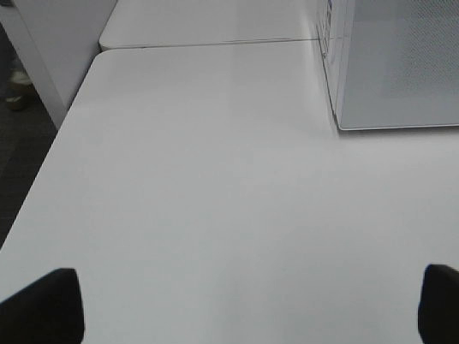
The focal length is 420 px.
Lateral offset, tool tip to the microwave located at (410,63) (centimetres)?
16.6 centimetres right
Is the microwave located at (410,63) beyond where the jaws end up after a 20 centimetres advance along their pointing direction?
Yes
